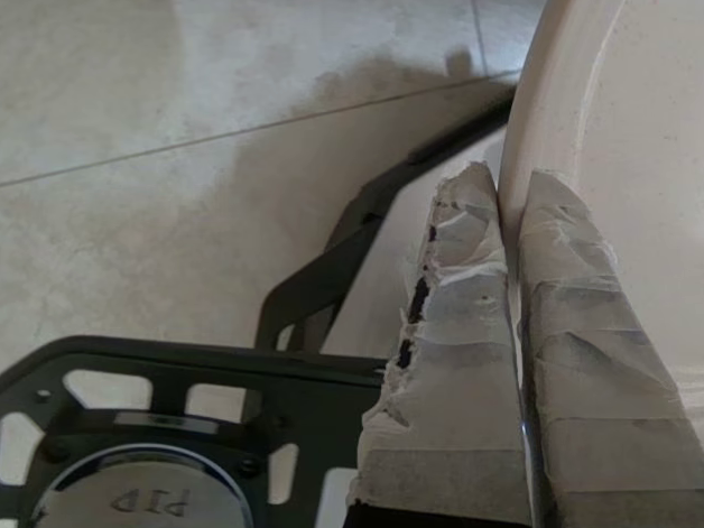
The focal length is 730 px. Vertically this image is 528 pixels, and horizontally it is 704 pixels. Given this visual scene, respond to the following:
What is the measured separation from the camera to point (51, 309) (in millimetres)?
795

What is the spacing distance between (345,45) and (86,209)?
0.305m

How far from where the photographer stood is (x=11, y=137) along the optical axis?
74.3cm

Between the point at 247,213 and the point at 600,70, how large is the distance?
655 mm

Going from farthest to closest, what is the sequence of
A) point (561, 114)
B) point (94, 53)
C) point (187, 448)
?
point (94, 53) > point (187, 448) > point (561, 114)

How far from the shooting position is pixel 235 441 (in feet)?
1.082

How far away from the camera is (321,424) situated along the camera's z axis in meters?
0.346

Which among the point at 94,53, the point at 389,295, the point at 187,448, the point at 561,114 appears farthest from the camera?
the point at 94,53

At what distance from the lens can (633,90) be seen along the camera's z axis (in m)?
0.142

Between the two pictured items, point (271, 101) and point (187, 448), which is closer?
point (187, 448)

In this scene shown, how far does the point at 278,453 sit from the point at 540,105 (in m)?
0.261

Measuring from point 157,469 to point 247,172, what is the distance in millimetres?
493

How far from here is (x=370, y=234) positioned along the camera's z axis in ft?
1.830

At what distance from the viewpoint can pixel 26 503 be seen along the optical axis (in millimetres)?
319

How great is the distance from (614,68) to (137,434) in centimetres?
25.0

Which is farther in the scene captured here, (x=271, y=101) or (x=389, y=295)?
(x=271, y=101)

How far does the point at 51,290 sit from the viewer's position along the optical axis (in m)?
0.789

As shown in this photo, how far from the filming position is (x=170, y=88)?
0.734 m

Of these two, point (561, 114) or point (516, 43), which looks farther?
point (516, 43)

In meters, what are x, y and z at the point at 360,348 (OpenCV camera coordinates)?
(0.008, 0.065, 0.572)

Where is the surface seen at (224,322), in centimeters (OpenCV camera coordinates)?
(-13.2, 6.2, 80.7)

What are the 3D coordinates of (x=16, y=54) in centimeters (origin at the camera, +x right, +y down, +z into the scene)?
(-31.0, -19.7, 72.0)

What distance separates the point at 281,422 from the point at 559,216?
0.827 feet
